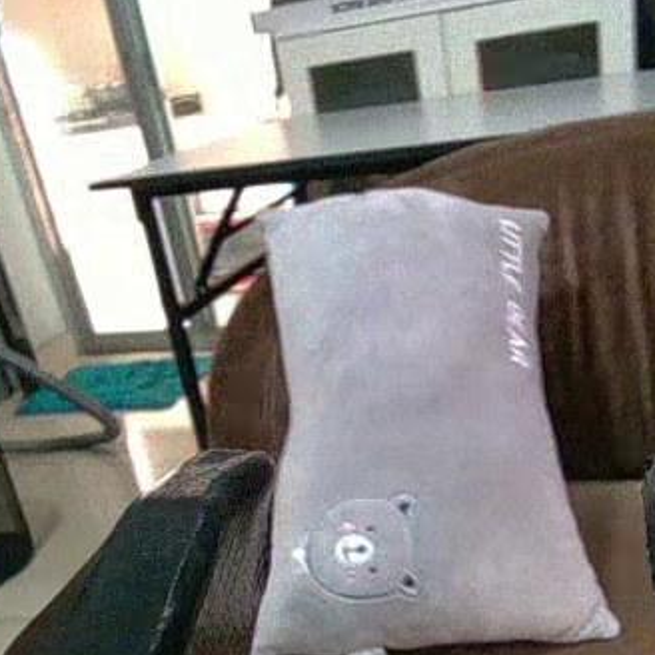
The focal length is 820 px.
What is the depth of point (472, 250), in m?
0.685
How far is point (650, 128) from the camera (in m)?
0.849
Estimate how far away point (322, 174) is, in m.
1.071
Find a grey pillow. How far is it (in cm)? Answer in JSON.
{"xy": [408, 444], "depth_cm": 60.1}
